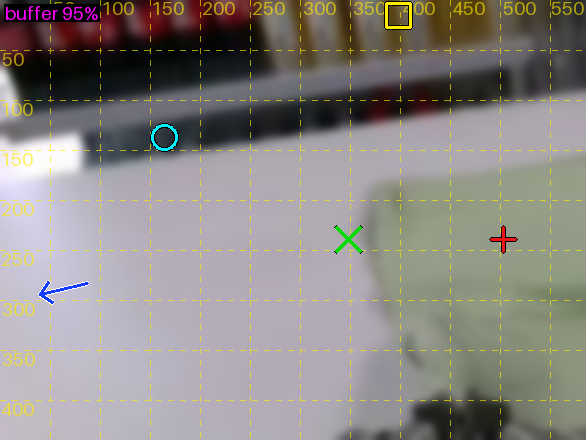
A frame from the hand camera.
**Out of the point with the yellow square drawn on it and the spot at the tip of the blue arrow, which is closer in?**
spot at the tip of the blue arrow

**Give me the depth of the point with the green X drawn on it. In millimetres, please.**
460

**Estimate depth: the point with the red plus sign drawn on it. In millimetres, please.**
403

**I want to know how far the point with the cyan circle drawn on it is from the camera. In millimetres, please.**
1469

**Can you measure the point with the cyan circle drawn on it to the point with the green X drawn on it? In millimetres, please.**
1064

